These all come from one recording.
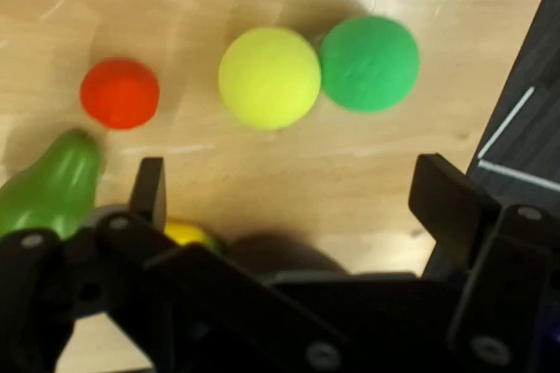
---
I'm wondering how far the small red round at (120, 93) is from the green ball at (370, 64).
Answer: 14 cm
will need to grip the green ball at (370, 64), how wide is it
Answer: 6 cm
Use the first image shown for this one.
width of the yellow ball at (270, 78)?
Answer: 6 cm
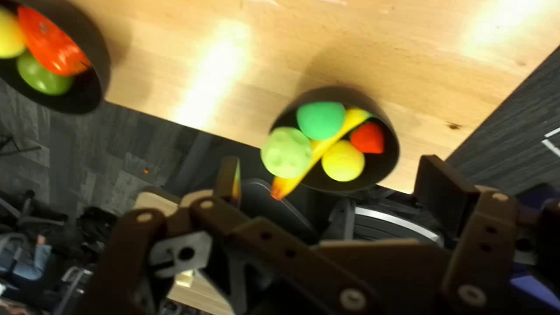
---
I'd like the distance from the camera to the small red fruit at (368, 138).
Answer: 43 cm
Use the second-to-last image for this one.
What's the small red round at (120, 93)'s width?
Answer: 5 cm
